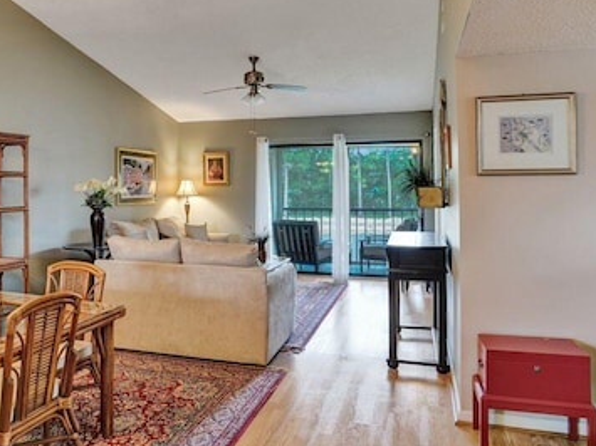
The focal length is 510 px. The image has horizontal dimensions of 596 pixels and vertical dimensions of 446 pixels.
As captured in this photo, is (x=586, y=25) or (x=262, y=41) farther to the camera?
(x=262, y=41)

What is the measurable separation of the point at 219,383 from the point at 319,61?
12.1 ft

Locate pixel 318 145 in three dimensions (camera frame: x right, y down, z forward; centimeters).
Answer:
(28, -122, 783)

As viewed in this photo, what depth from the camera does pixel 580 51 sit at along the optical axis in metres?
2.91

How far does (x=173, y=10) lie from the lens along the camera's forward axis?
4648 mm

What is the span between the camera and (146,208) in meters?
7.25

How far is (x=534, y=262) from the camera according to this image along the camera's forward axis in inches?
121

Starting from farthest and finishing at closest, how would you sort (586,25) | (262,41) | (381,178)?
(381,178), (262,41), (586,25)

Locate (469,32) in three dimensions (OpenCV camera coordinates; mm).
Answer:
(851, -968, 2590)

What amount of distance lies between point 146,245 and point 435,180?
384 cm

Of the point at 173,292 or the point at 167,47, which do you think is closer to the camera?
the point at 173,292

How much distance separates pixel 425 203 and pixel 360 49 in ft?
7.19

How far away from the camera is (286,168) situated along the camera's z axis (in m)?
8.47

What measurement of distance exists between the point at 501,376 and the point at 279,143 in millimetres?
5654

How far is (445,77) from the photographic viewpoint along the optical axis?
163 inches

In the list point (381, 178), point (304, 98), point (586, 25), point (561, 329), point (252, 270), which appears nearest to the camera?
point (586, 25)

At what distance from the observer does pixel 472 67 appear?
9.90ft

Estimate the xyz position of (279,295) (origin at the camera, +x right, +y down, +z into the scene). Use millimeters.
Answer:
(-171, 580, 4244)

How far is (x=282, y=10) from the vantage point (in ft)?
15.2

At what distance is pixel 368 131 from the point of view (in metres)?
7.62

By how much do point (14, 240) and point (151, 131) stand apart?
9.66 ft

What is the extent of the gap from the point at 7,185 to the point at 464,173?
419 centimetres
